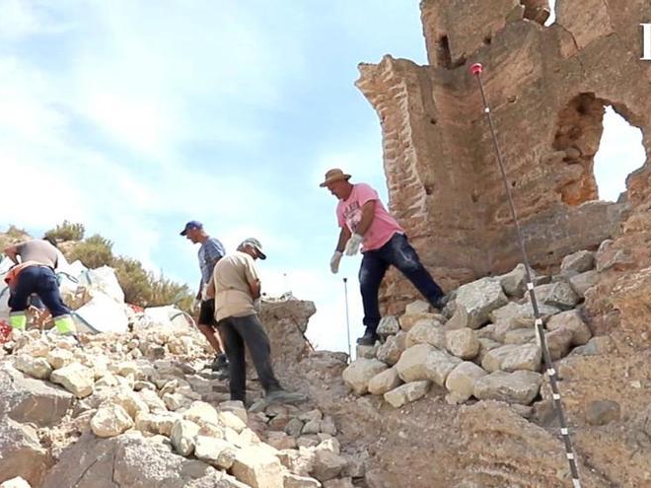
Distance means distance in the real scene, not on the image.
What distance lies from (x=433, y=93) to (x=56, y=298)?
4.72 meters

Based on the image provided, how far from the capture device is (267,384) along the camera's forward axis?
18.3ft

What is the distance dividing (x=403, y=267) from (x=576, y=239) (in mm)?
1964

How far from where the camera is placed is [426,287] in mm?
6072

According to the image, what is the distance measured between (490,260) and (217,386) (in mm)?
3385

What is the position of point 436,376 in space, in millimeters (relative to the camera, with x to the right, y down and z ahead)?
(787, 937, 4899)

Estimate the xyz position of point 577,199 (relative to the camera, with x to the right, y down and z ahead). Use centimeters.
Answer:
(274, -48, 750)

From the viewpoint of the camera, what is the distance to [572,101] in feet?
24.2

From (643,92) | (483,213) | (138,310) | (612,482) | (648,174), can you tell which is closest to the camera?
(612,482)

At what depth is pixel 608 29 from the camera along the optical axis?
696cm

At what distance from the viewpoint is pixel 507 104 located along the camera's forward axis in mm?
7905

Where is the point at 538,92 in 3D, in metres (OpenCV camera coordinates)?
(2.33, -1.66, 7.56)

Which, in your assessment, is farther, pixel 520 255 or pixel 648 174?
pixel 520 255

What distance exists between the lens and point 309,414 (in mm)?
5359

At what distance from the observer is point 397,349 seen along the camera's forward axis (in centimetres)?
552

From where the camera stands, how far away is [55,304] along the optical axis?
675 cm

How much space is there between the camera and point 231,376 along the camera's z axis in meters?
5.71

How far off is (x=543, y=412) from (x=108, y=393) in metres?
3.03

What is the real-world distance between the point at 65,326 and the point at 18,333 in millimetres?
462

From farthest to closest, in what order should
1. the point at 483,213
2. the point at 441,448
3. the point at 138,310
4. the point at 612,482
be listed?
1. the point at 138,310
2. the point at 483,213
3. the point at 441,448
4. the point at 612,482

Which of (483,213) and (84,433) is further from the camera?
(483,213)

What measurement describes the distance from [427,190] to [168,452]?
4.40 metres

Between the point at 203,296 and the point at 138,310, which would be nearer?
the point at 203,296
